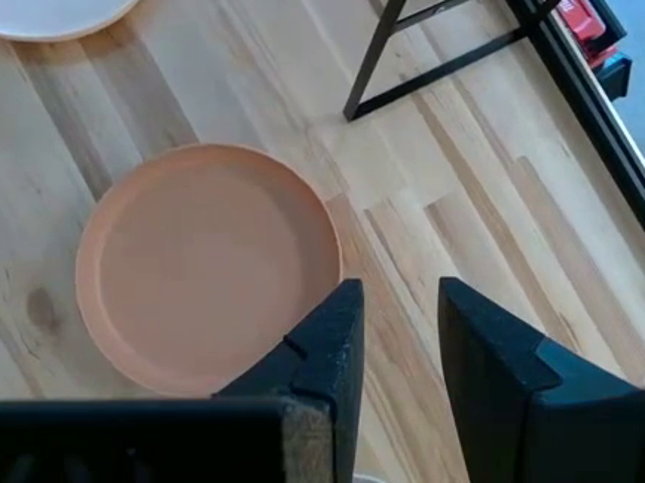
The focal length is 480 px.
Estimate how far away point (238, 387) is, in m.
0.06
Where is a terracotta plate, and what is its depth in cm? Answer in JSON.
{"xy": [208, 269], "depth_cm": 36.7}
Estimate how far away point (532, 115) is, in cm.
45.2
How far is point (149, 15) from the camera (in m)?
0.39
